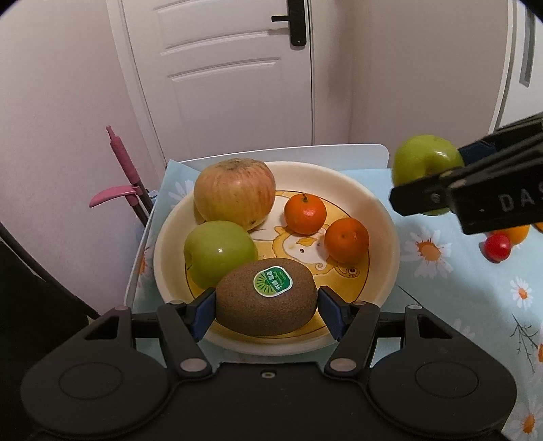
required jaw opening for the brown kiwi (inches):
2
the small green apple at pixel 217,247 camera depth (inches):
7
